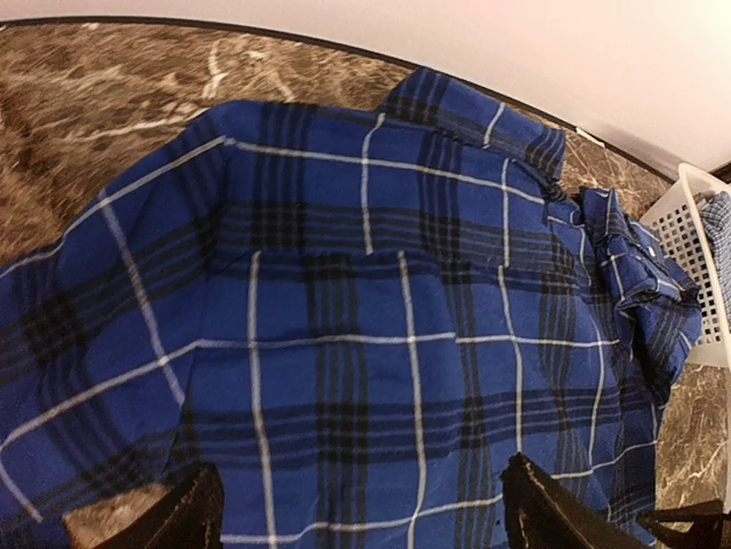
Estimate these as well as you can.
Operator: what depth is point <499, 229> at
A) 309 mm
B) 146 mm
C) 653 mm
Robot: A
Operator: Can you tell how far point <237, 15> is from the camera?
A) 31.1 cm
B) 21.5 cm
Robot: A
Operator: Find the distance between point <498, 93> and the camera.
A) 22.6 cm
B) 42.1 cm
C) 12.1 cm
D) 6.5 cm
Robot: B
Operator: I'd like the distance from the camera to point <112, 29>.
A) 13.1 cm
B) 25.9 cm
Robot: B
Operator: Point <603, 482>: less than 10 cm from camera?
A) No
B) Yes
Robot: A
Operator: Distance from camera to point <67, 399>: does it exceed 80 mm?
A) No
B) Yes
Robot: B
